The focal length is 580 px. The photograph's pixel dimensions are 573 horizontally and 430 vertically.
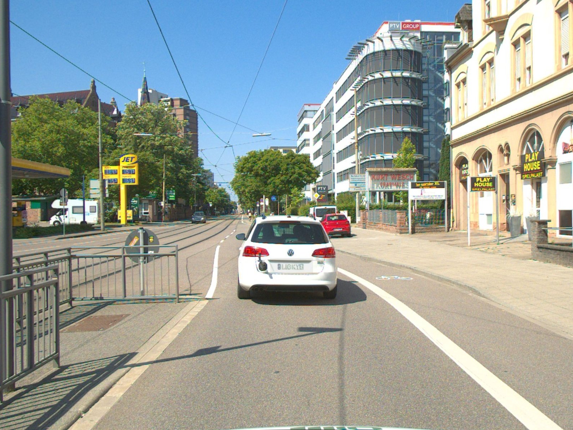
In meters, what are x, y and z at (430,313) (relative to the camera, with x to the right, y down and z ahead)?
(2.18, 1.41, 8.70)

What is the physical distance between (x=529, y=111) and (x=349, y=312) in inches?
659

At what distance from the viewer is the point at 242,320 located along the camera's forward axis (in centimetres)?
817

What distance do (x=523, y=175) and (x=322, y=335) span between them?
18.9 m

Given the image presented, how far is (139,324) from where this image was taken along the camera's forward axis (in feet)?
26.0

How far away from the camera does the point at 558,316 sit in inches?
334

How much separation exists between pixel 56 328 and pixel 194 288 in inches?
237

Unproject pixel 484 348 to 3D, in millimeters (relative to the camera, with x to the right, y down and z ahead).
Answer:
(2202, 1415, 6373)

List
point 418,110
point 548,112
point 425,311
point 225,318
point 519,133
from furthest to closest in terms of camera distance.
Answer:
point 418,110 > point 519,133 > point 548,112 > point 425,311 > point 225,318

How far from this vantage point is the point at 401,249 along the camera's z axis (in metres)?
21.8

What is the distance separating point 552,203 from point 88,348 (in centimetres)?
1914

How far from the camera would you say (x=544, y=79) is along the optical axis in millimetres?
21017

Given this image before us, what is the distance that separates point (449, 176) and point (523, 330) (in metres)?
27.3

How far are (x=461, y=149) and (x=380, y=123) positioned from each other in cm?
3804

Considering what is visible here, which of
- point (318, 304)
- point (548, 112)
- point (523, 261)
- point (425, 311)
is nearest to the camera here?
point (425, 311)

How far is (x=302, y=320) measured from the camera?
8164 mm

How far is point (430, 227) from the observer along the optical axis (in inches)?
1310

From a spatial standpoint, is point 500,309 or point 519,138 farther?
point 519,138

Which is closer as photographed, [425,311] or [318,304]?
[425,311]

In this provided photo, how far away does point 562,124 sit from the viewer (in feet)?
66.7

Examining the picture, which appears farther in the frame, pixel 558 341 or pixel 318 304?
pixel 318 304

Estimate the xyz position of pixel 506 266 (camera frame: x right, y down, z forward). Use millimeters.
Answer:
(5567, 1231, 14439)

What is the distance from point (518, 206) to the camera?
24.3m
